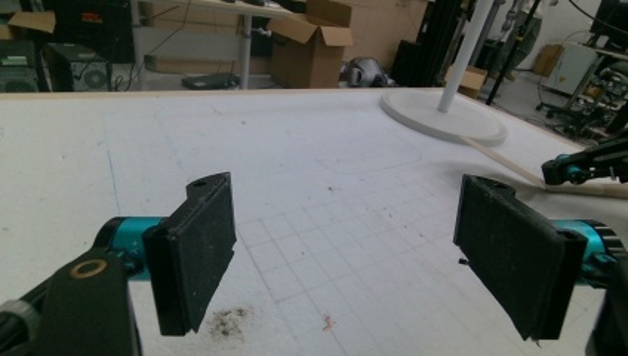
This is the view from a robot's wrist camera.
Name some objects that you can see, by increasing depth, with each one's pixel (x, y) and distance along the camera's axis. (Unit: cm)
white round pole base: [413, 109]; 51.8 cm
black computer tower: [71, 67]; 133.5 cm
cardboard box: [19, 21]; 186.1 cm
cardboard box: [308, 48]; 228.3 cm
cardboard box: [473, 79]; 236.0 cm
cardboard box: [550, 55]; 386.5 cm

